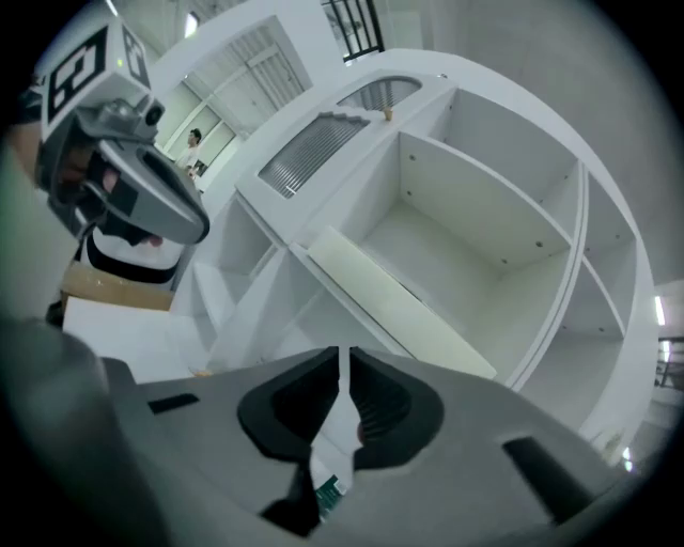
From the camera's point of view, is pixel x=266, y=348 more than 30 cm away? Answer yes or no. yes
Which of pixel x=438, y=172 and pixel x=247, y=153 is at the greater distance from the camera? I think pixel x=247, y=153.
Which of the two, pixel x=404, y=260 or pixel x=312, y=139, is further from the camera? Pixel x=404, y=260 is the more distant one.
